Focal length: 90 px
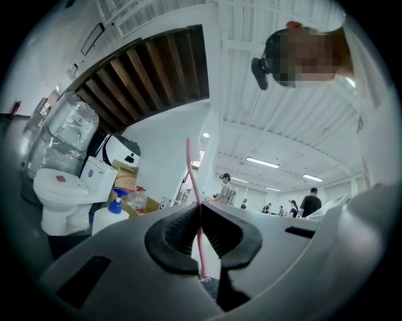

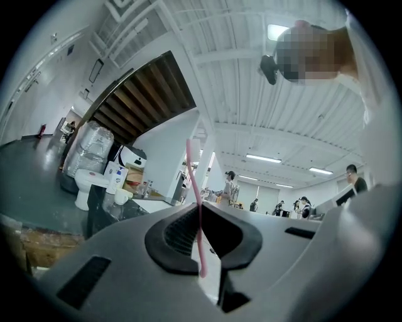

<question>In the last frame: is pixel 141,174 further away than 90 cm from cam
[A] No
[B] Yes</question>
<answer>[B]</answer>
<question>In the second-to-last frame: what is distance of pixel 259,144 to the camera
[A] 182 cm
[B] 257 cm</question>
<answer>[B]</answer>
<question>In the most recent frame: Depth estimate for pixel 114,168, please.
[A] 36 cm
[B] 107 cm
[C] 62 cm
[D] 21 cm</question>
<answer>[B]</answer>
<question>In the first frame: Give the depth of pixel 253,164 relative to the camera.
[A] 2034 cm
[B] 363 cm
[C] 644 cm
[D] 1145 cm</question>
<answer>[B]</answer>
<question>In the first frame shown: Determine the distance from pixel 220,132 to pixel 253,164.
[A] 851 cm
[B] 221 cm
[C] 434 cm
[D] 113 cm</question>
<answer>[B]</answer>
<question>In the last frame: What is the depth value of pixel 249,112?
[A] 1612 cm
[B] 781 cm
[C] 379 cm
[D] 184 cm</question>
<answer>[D]</answer>
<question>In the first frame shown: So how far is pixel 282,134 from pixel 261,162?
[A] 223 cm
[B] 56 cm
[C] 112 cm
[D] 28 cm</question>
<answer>[C]</answer>
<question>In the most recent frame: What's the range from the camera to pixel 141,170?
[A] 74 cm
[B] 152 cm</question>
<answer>[B]</answer>
